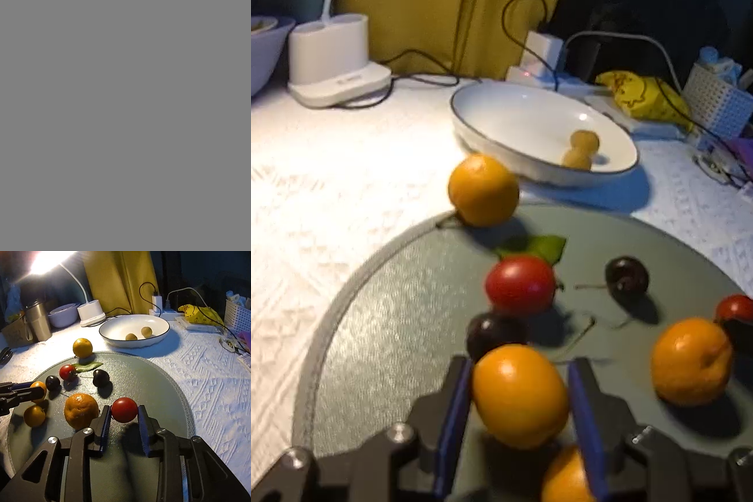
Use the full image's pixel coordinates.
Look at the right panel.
the depth at the white bowl seen at (498, 110), in millimeters?
341 mm

I want to know how far the small orange fruit seen at (519, 396) is from the camera. I need it in millimeters.
103 mm

closest to cam between the red tomato seen at (737, 308) and the round grey-green mat seen at (682, 266)?
The red tomato

The spot at pixel (436, 442) — depth, in millimeters?
74 mm

Judge whether the spot at pixel (735, 436) lies more than 95 mm away from the camera.
Yes

Depth of the spot at pixel (667, 27) from the viewer, in millimeters?
540 mm

Is the spot at pixel (649, 103) nearer the camera than the spot at pixel (334, 405), or is it the reverse?
The spot at pixel (334, 405)

When you look at this picture and think about how far things are from the camera, which would you say is nearer, the spot at pixel (485, 90) or the spot at pixel (488, 405)?
The spot at pixel (488, 405)

